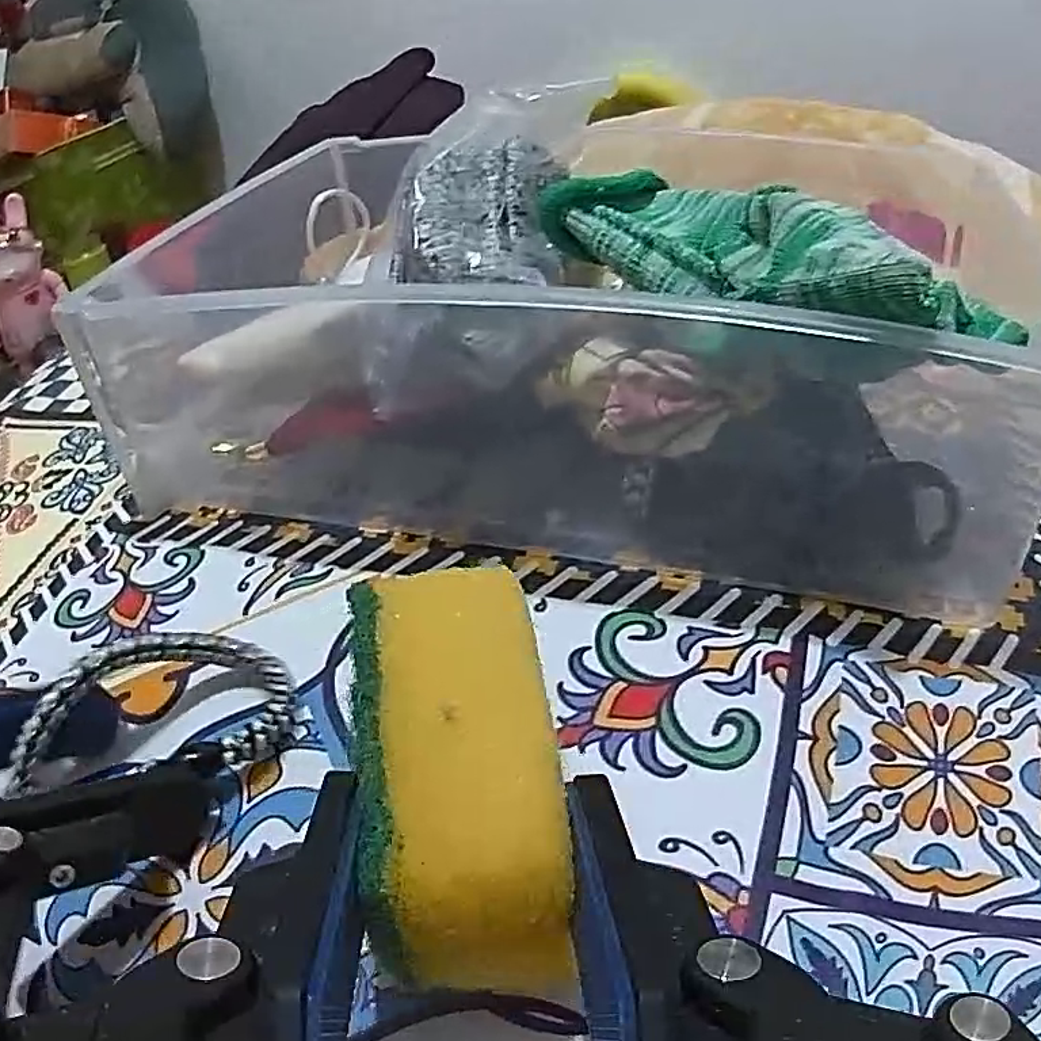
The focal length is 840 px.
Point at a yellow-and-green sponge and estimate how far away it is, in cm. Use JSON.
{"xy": [462, 860], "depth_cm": 10.3}
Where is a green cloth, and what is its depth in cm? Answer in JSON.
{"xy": [778, 247], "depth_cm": 15.5}
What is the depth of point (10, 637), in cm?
23.0
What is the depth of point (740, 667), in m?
0.18
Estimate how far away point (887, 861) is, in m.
0.14
